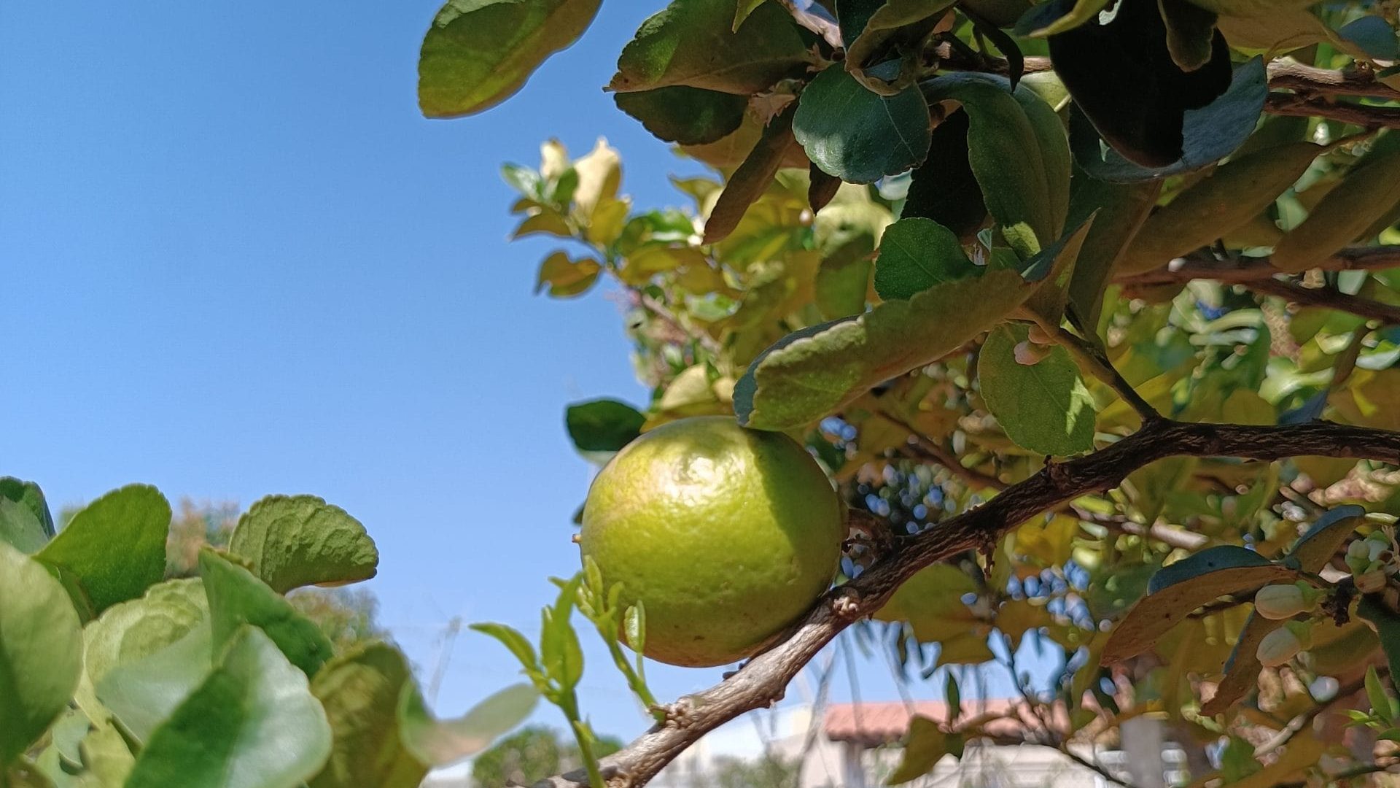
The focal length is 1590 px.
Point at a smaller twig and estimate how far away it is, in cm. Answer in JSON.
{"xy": [1106, 373], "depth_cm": 36.0}
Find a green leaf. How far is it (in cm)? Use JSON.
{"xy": [879, 344], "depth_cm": 30.2}
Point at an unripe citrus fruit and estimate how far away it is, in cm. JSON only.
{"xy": [714, 537], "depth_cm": 36.2}
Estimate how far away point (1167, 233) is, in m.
0.432
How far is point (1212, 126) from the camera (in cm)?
32.9
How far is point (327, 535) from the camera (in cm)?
31.3
